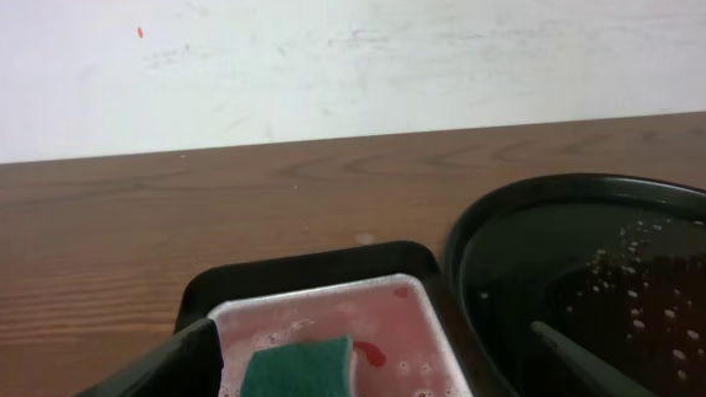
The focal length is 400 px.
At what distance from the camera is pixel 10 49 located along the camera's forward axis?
1.722 feet

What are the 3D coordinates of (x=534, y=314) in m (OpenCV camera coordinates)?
(0.140, 0.089, 0.299)

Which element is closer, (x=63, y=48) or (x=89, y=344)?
(x=89, y=344)

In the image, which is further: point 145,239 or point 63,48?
point 63,48

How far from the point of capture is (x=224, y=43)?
540 millimetres

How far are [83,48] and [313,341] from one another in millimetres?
501

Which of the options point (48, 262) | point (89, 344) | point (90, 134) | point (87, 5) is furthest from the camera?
point (90, 134)

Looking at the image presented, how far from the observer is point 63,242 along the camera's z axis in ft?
1.38

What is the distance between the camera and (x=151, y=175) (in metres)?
0.54

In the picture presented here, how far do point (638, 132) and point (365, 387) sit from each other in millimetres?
584

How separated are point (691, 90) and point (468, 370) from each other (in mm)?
679

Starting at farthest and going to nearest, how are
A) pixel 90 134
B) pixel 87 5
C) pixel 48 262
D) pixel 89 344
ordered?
pixel 90 134, pixel 87 5, pixel 48 262, pixel 89 344

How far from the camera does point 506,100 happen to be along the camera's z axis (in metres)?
0.61

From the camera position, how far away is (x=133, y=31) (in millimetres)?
525

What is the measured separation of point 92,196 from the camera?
50.2 cm

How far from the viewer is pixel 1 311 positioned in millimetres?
340

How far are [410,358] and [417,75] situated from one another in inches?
16.85

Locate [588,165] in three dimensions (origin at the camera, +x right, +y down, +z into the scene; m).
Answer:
(0.307, -0.043, 0.504)

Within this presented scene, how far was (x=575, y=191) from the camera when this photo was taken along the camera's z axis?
1.433ft

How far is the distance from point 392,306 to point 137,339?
0.20 meters

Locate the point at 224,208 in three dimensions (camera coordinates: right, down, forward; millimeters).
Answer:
(-145, 11, 461)

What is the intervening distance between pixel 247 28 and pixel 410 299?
0.42m

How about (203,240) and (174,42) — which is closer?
(203,240)
